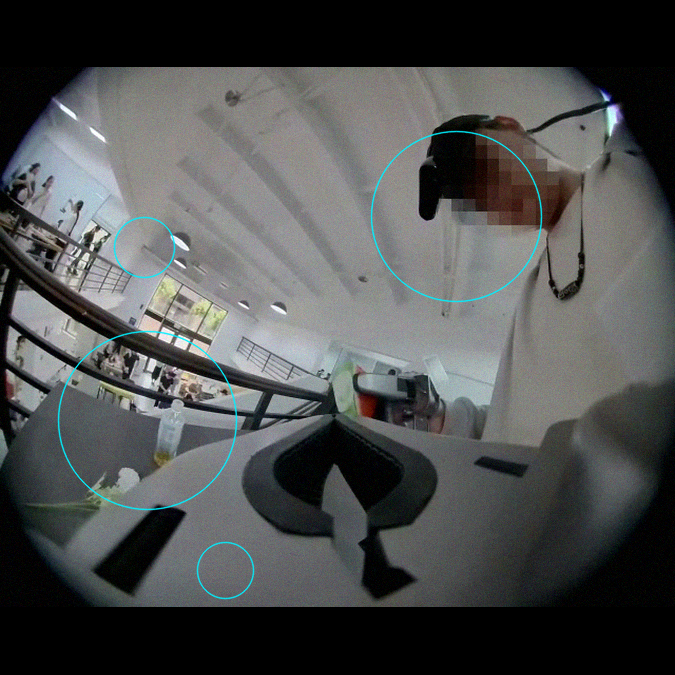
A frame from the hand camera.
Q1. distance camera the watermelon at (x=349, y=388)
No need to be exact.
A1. Around 0.2 metres.

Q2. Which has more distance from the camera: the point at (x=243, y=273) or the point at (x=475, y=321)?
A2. The point at (x=243, y=273).

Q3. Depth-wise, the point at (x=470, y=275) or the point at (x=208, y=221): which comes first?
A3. The point at (x=470, y=275).

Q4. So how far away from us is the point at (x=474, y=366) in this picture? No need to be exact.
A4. Around 2.6 metres.

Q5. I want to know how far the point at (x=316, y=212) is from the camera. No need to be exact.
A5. Around 2.6 metres.

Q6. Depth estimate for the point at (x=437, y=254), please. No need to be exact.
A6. Around 2.2 metres.

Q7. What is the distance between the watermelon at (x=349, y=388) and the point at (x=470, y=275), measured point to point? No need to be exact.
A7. Around 3.0 metres.

